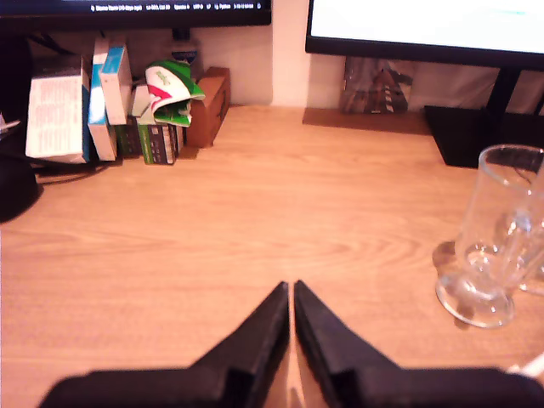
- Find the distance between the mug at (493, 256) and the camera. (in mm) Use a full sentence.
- The mug at (493, 256) lies at roughly 244 mm from the camera.
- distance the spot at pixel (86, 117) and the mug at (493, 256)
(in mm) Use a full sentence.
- The straight-line distance between the spot at pixel (86, 117) and the mug at (493, 256) is 398 mm.
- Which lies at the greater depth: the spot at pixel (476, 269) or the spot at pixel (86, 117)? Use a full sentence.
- Measured from the camera, the farther of the spot at pixel (476, 269) and the spot at pixel (86, 117) is the spot at pixel (86, 117).
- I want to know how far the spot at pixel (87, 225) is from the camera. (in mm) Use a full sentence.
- The photo places the spot at pixel (87, 225) at a depth of 338 mm.
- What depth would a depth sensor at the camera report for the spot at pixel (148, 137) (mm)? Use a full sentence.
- In camera coordinates, the spot at pixel (148, 137) has a depth of 409 mm.
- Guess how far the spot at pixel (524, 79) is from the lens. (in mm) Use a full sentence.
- In camera coordinates, the spot at pixel (524, 79) has a depth of 569 mm.
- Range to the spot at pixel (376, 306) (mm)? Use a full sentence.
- Seen from the camera, the spot at pixel (376, 306) lies at a depth of 282 mm.
